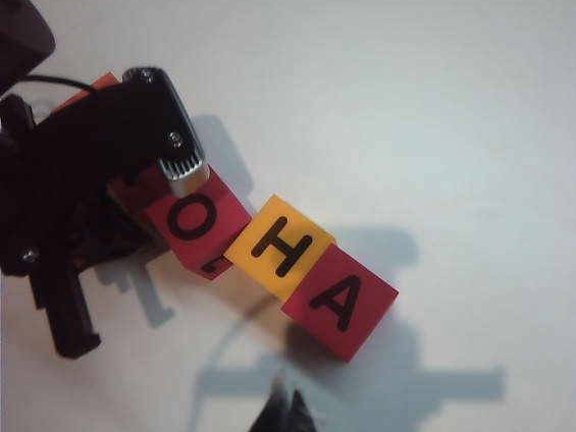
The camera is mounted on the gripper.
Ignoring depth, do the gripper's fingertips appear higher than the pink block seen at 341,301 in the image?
nope
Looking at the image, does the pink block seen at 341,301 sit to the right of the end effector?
yep
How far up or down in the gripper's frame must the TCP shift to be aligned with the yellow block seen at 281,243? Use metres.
0.078 m down
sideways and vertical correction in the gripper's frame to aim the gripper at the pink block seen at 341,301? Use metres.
0.011 m right and 0.100 m down
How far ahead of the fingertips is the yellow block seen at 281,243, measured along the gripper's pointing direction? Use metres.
0.172 m
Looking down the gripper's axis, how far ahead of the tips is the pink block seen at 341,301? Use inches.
5.7 in
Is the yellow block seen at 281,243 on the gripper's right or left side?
left
